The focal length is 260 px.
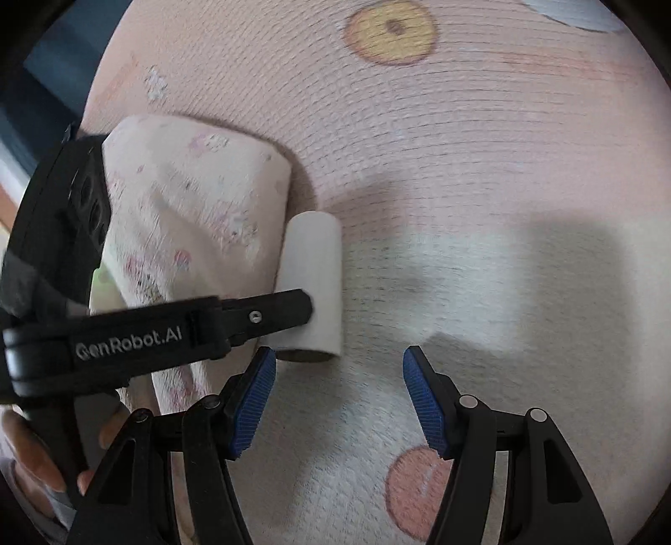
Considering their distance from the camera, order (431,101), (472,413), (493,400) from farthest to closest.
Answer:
(431,101)
(493,400)
(472,413)

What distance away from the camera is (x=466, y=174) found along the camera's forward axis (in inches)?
5.49

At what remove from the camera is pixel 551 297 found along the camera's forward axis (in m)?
0.099

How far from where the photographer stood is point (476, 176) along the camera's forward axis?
13.6cm

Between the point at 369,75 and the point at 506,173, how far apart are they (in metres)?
0.111

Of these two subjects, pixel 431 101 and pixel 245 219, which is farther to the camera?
pixel 245 219

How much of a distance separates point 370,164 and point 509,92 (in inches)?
4.60

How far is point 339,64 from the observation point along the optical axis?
0.433ft

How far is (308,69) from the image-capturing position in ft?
0.458

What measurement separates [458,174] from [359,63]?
0.103 meters

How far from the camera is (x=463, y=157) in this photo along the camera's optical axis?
0.137m

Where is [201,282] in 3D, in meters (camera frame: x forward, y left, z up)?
(0.147, 0.084, -0.001)

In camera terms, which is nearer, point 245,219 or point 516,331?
point 516,331

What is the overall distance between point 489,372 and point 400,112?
6.45 inches

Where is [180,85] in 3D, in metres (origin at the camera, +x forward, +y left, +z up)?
(0.164, 0.153, 0.194)

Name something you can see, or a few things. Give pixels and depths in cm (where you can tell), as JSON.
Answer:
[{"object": "pillow", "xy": [188, 218]}, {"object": "roll", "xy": [312, 277], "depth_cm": 15.2}]

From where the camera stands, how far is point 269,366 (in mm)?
108

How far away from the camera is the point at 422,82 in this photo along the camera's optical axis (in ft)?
0.408
